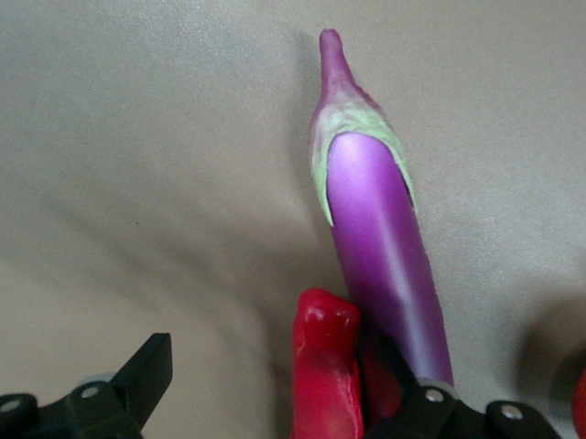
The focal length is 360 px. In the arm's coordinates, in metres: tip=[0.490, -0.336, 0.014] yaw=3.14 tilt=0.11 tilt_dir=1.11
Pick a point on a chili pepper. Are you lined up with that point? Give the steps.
Chili pepper: at (325, 370)
Going straight down, the gripper lands at: (277, 335)
Offset right in the image ~ 0.023 m
Offset up in the image ~ 0.011 m (measured in the arm's xy plane; from this camera angle, the point appears below the landing spot)
Image right, in the arm's axes = (cos(yaw), sin(yaw)) = (cos(3.14), sin(3.14)) = (-1.000, 0.002)
Image up, in the arm's axes = (-sin(yaw), cos(yaw)) = (-0.002, -1.000)
Move = offset right * image right + offset up * image up = 0.023 * (-1.000, 0.002) + 0.011 * (-0.002, -1.000) = (-0.023, -0.011) m
Goal = tip + move = (0.490, -0.336) + (-0.023, -0.011) = (0.467, -0.347) m
Length of the move = sqrt((-0.023)**2 + (-0.011)**2) = 0.025 m
Lined up (within 0.02 m)? 0.025 >= 0.02, so no
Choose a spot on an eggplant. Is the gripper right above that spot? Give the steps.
Eggplant: at (385, 248)
Going straight down, the gripper lands at: (277, 335)
Offset right in the image ~ 0.045 m
Offset up in the image ~ 0.058 m
Image right, in the arm's axes = (cos(yaw), sin(yaw)) = (cos(3.14), sin(3.14)) = (-1.000, 0.002)
Image up, in the arm's axes = (-sin(yaw), cos(yaw)) = (-0.002, -1.000)
Move = offset right * image right + offset up * image up = 0.045 * (-1.000, 0.002) + 0.058 * (-0.002, -1.000) = (-0.045, -0.058) m
Goal = tip + move = (0.490, -0.336) + (-0.045, -0.058) = (0.445, -0.394) m
Length of the move = sqrt((-0.045)**2 + (-0.058)**2) = 0.073 m
Lined up (within 0.02 m)? 0.073 >= 0.02, so no
